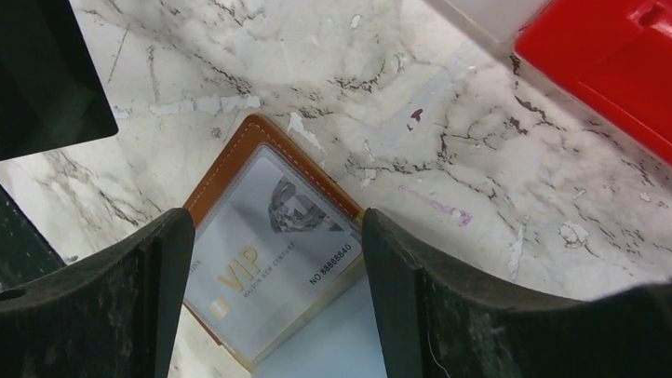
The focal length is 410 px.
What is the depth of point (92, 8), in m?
0.192
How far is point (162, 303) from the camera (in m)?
0.113
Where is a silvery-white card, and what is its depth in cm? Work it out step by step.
Location: (277, 244)
Opposite edges: (211, 211), (310, 305)
Apparent size = √((310 - 211)² + (305 - 211)²) = 137 px
Actual size ≈ 5.8 cm
Distance from the camera = focal length × actual size / apparent size = 410 × 5.8 / 137 = 17.4 cm
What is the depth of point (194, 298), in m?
0.193
